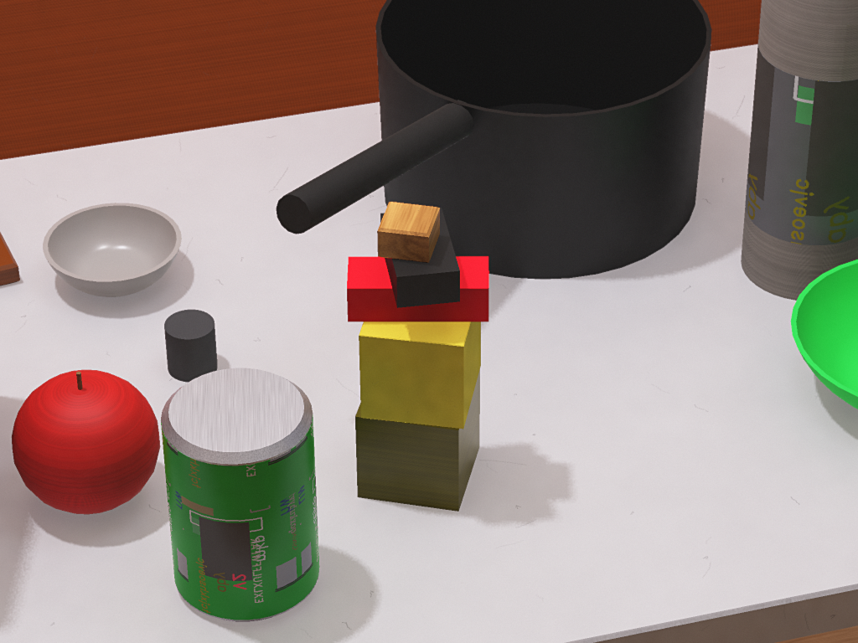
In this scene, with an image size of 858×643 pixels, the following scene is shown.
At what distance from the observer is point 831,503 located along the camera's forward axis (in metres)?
1.373

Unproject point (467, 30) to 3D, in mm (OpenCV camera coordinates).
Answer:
(24, -184, 1646)

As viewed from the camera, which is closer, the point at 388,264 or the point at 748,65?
the point at 388,264

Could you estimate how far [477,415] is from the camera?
139.1cm

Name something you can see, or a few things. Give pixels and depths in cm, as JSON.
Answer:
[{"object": "cylinder", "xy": [190, 344], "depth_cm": 144.5}, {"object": "bowl", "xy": [112, 248], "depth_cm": 155.7}]

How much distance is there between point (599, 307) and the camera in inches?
59.65

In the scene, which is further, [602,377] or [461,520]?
[602,377]

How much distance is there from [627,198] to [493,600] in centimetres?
30.6

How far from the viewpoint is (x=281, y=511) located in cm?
126.4

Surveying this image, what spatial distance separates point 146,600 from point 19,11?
0.632 metres

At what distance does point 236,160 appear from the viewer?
1644mm

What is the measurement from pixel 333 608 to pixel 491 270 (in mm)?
302

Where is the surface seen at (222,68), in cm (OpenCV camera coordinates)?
(-15.0, -18.4, 188.8)

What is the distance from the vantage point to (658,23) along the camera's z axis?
1615 millimetres

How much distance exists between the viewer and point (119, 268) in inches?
60.75

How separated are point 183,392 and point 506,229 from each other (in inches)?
12.13

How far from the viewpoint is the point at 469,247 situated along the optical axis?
60.53 inches

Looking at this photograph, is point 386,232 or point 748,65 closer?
point 386,232
